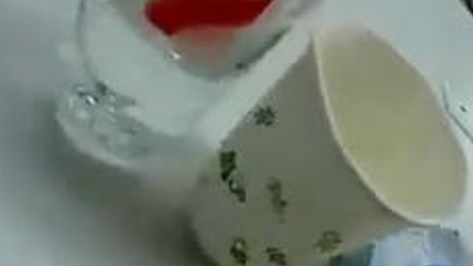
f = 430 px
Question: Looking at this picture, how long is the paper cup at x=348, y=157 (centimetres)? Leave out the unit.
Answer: 9.0

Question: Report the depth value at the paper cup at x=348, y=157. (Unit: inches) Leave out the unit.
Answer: 3.6

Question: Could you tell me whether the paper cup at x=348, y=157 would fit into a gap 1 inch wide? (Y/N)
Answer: N

